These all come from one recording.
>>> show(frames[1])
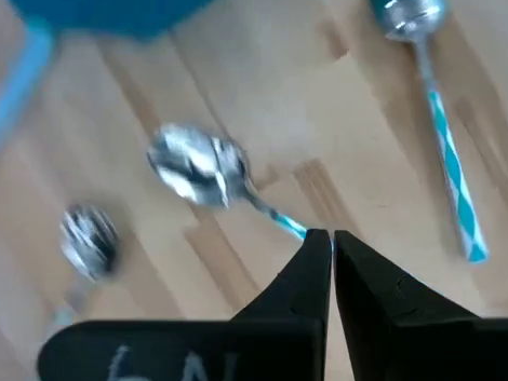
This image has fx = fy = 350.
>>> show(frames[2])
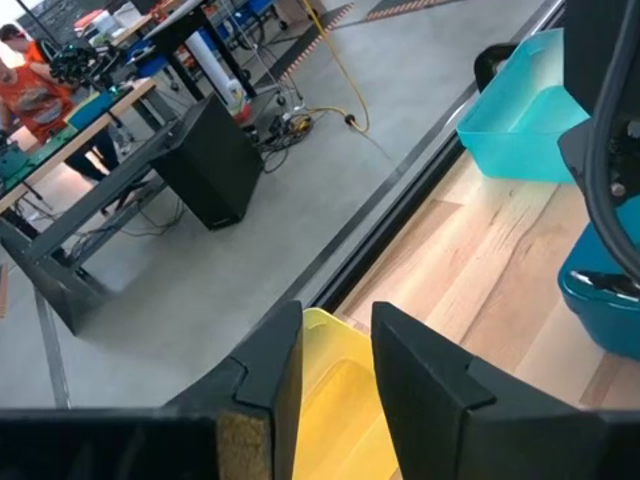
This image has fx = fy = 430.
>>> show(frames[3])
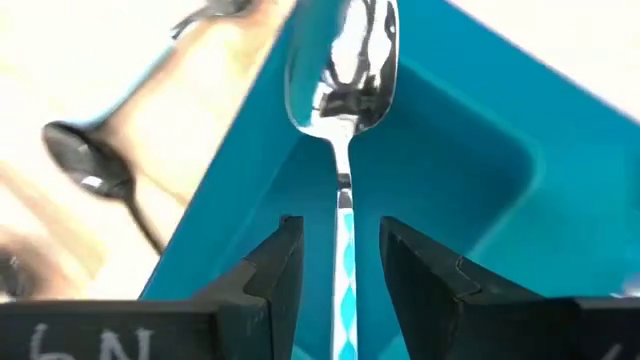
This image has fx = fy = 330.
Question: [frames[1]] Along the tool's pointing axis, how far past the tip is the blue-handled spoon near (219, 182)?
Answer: It's 103 millimeters.

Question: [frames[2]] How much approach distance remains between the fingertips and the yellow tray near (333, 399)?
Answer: Around 216 millimeters forward.

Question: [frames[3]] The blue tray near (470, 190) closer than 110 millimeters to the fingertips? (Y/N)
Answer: Y

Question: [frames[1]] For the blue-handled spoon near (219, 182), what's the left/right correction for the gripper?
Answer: That's 61 millimeters left.

